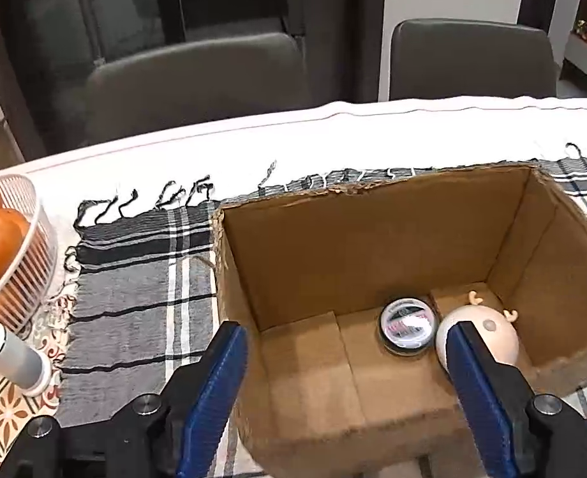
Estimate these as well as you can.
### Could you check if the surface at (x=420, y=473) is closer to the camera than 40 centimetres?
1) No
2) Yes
2

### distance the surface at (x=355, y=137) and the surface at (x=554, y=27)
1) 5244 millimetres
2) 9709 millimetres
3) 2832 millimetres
3

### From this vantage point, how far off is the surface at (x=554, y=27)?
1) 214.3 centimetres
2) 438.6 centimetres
1

